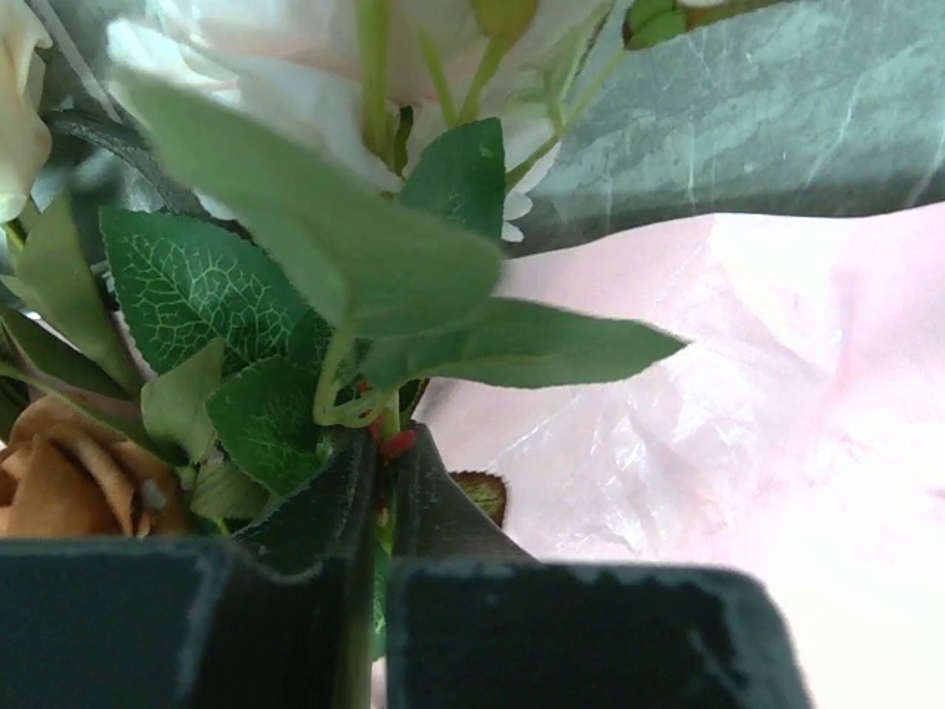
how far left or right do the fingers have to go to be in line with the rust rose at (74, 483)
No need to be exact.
Roughly 60 mm to the left for the rust rose at (74, 483).
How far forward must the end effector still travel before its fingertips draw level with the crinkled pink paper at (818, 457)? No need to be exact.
Still 26 mm.
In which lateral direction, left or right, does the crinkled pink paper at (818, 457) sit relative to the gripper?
That's right.
